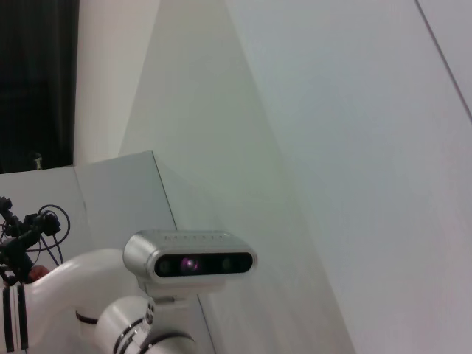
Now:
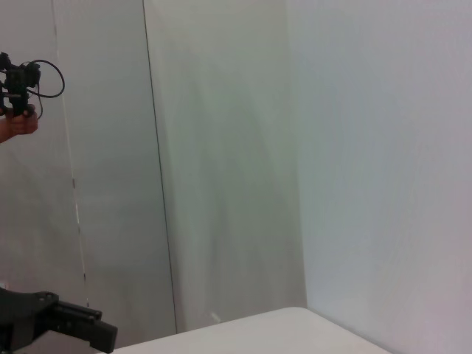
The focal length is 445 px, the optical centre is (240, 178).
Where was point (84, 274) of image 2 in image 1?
out of view
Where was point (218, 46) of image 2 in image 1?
[232, 183]
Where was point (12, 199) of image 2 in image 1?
out of view
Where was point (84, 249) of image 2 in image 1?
out of view
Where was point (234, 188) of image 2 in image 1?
[279, 308]
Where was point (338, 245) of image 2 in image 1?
[387, 338]
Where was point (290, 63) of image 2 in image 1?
[298, 188]
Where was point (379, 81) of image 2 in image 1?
[373, 189]
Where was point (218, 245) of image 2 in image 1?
out of view
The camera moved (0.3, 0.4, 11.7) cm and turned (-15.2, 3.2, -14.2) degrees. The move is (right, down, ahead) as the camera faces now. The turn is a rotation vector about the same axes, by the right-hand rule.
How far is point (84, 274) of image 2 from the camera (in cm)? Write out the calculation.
Match in image 1: out of view, so can't triangulate
Depth by eye ≈ 200.3 cm
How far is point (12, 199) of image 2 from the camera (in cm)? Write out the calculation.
Match in image 1: out of view, so can't triangulate
Depth by eye ≈ 192.8 cm
